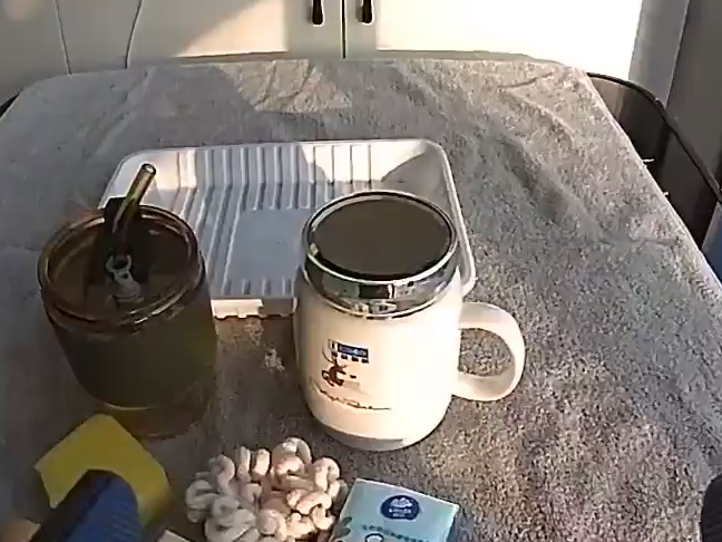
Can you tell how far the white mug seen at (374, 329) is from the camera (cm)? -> 31.4 cm
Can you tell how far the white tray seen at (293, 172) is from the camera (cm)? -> 56.5 cm
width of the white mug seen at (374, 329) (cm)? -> 9.0 cm
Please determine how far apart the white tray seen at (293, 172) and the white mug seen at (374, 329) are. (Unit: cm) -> 28.8 cm
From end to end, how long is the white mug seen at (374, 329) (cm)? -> 13.1 cm
